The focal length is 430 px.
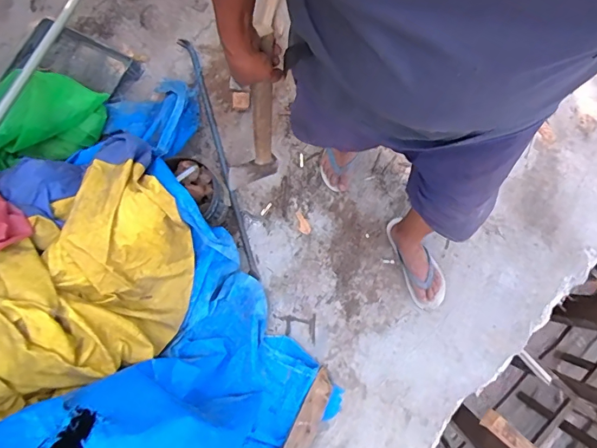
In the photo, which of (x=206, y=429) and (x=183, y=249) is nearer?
(x=206, y=429)

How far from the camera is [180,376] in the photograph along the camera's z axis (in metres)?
1.10

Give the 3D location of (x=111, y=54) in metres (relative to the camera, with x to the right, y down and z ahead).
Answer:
(-0.589, -0.540, 1.343)

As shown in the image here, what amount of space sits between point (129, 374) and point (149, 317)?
0.569 feet

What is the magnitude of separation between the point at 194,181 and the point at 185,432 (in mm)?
605

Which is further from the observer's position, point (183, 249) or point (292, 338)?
point (292, 338)

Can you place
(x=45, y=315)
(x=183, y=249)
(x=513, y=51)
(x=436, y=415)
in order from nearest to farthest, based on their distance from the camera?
(x=513, y=51)
(x=45, y=315)
(x=183, y=249)
(x=436, y=415)

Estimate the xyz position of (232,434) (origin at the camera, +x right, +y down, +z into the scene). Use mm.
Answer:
(-136, 436, 953)

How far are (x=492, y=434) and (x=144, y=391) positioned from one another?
921 mm

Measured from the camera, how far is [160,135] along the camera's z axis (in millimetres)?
1177

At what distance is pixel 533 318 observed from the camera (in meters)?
1.25

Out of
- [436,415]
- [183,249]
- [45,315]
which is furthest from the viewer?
[436,415]

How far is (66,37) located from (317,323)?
119.8cm

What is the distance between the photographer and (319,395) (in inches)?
47.97

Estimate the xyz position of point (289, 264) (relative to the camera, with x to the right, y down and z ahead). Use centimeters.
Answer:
(-2.5, 11.5, 130.6)

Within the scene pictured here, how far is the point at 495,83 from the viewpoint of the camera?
31.3 cm

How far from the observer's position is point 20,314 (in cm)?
86.6

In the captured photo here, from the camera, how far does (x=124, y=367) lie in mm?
1032

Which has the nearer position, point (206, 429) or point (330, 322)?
point (206, 429)

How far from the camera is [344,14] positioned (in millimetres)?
323

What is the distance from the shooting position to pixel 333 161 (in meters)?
1.28

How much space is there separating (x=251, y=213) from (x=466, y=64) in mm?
1070

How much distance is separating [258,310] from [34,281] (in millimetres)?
551
